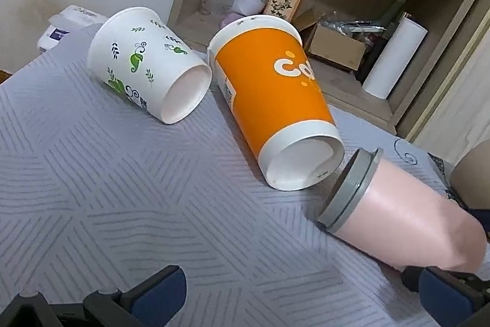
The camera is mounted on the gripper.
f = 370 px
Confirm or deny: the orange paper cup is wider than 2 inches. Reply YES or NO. YES
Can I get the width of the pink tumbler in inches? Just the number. 2.5
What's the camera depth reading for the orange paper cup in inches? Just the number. 10.8
